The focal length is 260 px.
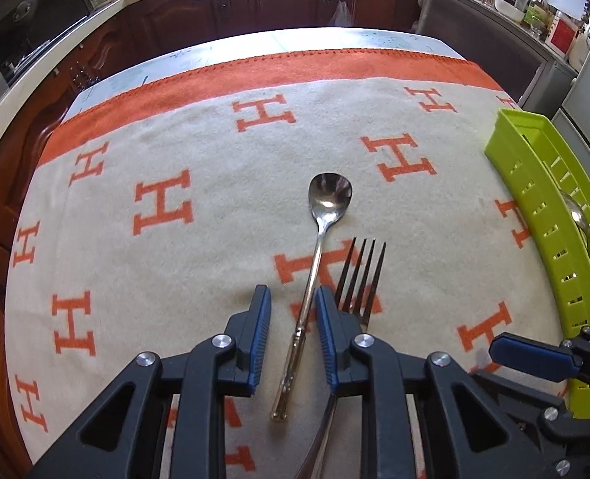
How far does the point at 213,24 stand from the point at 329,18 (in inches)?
16.56

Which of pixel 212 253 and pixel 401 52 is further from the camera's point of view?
pixel 401 52

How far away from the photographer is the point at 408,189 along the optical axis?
0.16m

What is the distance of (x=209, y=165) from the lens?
0.17 meters

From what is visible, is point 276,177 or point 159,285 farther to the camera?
point 276,177

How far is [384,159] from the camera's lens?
16.9 centimetres

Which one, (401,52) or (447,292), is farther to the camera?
(401,52)

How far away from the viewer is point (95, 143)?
18.5cm

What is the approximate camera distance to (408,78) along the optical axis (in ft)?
0.73

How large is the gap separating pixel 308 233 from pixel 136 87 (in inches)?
11.39

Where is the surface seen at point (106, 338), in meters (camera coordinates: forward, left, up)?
(0.116, 0.114, -0.063)

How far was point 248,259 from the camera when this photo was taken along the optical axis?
0.14m

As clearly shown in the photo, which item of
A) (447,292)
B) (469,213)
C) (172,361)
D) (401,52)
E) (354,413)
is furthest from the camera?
(401,52)

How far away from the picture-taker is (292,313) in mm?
127

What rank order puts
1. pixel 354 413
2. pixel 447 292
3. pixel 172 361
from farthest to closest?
pixel 447 292, pixel 354 413, pixel 172 361

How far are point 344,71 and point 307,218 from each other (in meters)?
0.18

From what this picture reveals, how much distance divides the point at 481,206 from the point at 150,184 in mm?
245

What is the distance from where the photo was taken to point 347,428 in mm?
100

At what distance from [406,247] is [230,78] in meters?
0.23

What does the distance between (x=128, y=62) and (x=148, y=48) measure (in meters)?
0.13

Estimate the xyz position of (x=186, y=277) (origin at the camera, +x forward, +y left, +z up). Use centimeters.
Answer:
(13.4, 6.1, -2.2)

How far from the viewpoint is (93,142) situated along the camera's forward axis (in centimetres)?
18.7

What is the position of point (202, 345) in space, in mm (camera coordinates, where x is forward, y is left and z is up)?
(78, 31, -36)
